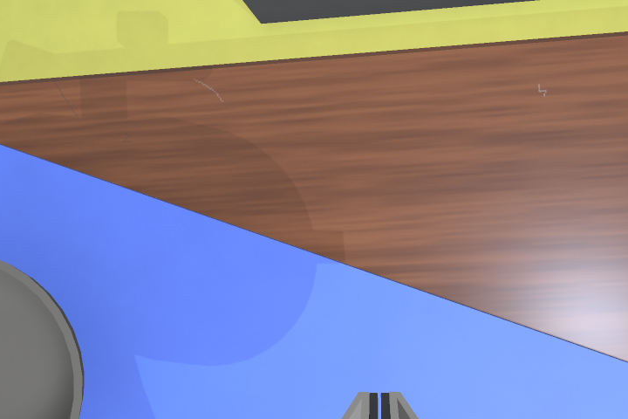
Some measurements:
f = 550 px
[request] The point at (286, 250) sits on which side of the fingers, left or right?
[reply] left
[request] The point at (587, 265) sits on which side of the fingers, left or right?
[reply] right
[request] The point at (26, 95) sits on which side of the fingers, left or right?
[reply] left
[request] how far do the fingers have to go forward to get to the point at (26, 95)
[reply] 10.5 cm
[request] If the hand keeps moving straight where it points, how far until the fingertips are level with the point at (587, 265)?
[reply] 8.5 cm
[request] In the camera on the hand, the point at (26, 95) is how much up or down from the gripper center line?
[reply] 6.8 cm up
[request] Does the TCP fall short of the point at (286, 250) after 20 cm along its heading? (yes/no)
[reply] no
